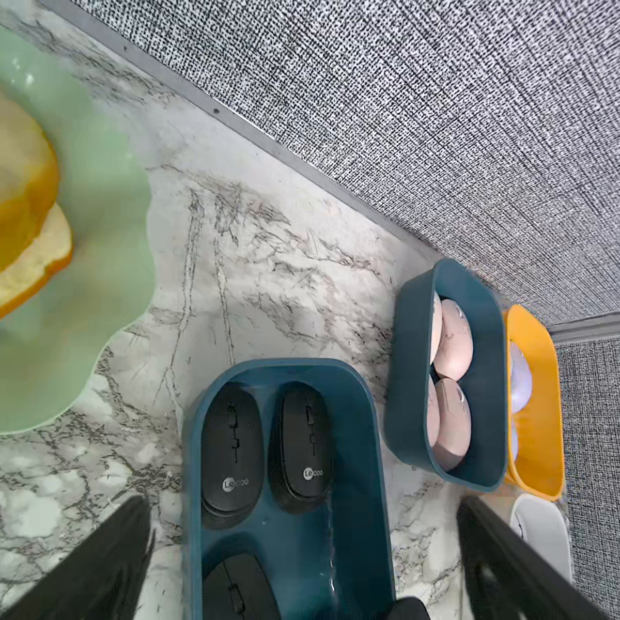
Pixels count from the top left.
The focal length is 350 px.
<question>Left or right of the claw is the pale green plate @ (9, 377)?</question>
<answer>Easy: left.</answer>
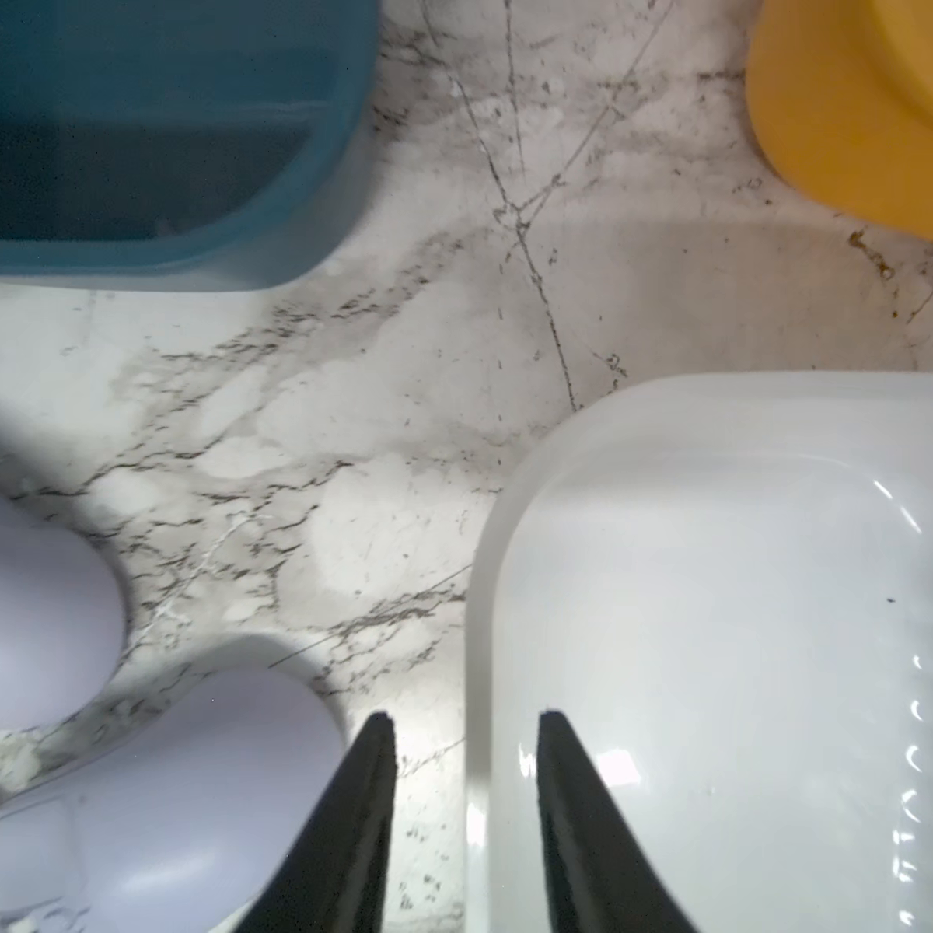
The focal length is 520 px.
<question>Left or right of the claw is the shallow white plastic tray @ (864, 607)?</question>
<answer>Easy: right.</answer>
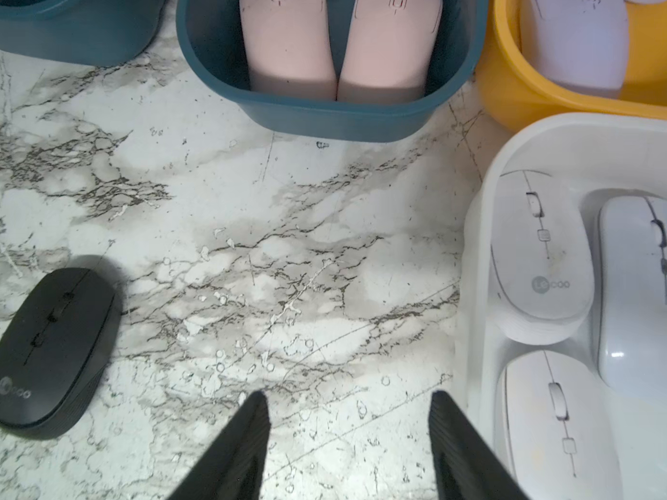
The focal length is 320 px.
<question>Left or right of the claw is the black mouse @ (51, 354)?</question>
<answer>Easy: left.</answer>
